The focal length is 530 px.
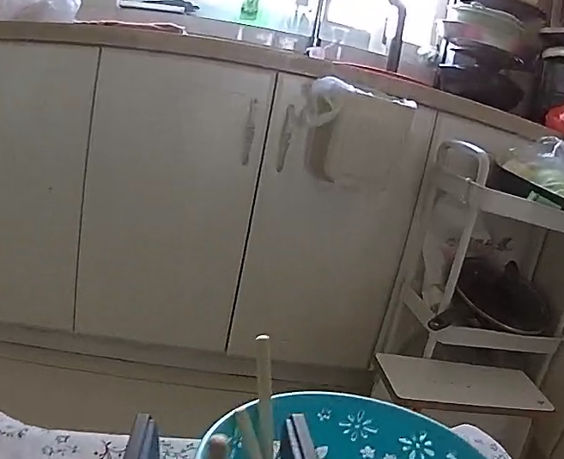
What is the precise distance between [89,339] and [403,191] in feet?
2.721

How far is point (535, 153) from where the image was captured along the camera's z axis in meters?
1.046

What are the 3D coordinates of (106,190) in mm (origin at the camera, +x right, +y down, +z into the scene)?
(-380, -91, 1107)

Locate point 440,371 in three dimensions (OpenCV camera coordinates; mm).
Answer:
(325, 276, 1005)

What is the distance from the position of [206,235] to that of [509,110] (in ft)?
3.322

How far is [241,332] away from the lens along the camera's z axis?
4.107 feet

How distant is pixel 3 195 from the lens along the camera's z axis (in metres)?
1.071

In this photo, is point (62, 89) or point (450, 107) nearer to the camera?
point (62, 89)

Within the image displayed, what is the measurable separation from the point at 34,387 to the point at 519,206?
1.103 metres

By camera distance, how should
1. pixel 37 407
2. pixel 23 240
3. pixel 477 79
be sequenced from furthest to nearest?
pixel 477 79, pixel 23 240, pixel 37 407

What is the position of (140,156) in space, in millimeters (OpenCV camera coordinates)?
(-298, -159, 1097)

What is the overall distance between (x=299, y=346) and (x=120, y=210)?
0.543 meters

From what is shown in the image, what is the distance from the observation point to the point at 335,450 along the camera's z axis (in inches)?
8.79

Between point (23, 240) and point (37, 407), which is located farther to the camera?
point (23, 240)

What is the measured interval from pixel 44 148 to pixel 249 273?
54.2 cm

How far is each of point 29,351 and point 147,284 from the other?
36.3 cm

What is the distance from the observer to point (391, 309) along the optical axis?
1271 millimetres

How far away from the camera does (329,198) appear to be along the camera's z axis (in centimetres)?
117.9

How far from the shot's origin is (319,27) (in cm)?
149.2

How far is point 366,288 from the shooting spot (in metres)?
1.256

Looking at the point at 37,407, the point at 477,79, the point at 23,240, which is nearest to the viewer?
the point at 37,407

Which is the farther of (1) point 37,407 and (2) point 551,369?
(2) point 551,369

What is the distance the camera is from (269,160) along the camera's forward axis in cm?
113.7
